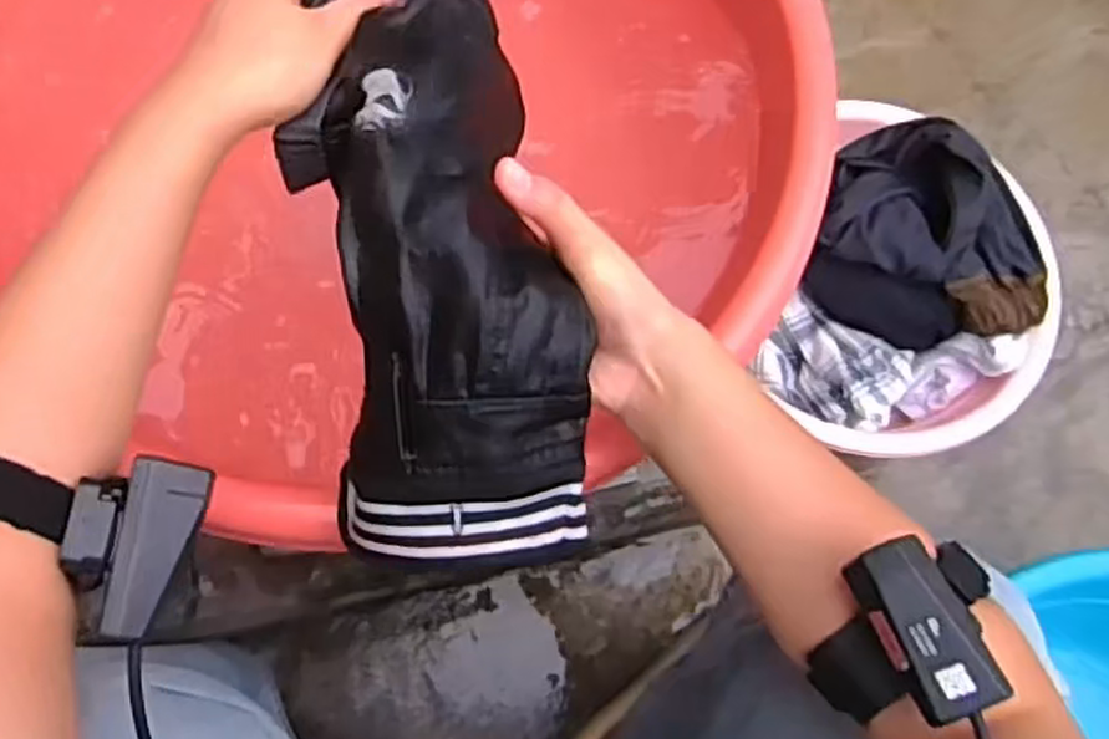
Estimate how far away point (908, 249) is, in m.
0.811
